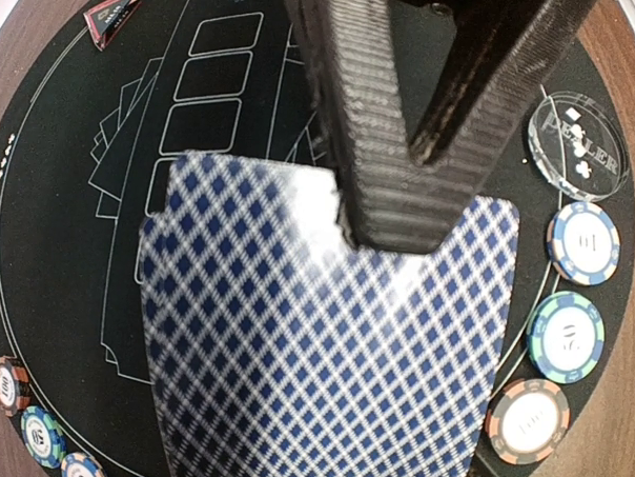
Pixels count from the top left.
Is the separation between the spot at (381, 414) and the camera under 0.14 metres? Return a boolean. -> true
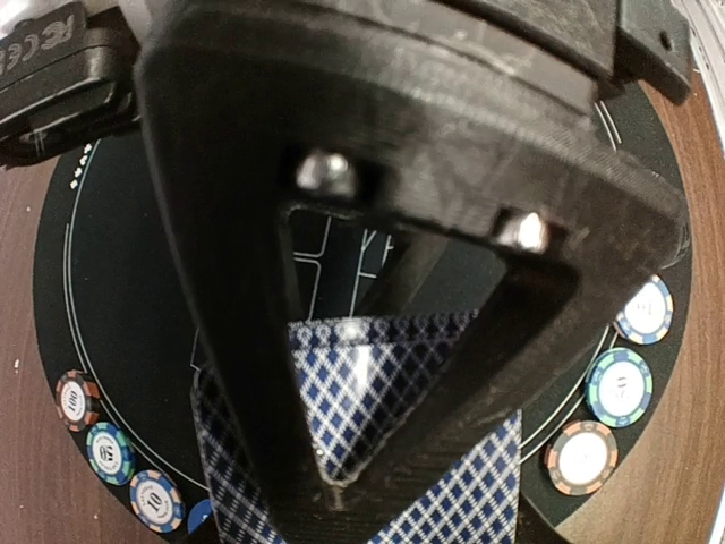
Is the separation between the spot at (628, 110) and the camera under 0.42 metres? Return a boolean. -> true
